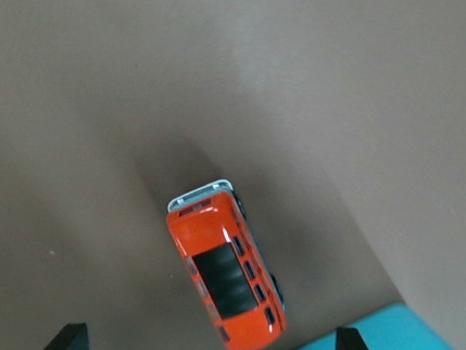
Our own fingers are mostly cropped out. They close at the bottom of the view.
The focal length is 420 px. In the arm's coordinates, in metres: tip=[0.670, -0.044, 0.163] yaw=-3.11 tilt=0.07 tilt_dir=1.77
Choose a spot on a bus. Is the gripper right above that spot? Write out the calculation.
Bus: pixel (225, 269)
Going straight down, the gripper lands at: (223, 245)
Gap right in the image ≈ 0.000 m
Gap up in the image ≈ -0.017 m
Image right, in the arm's axes = (cos(yaw), sin(yaw)) = (cos(-3.11), sin(-3.11)) = (-1.000, -0.032)
Image up, in the arm's axes = (-sin(yaw), cos(yaw)) = (0.032, -1.000)
Move = gap right * image right + gap up * image up = 0.000 * (-1.000, -0.032) + (-0.017) * (0.032, -1.000) = (-0.001, 0.017) m
Goal = tip + move = (0.670, -0.044) + (-0.001, 0.017) = (0.669, -0.027) m
Distance to move = sqrt((-0.001)^2 + 0.017^2) = 0.017 m
Lined up (within 0.02 m)? 0.017 < 0.02, so yes
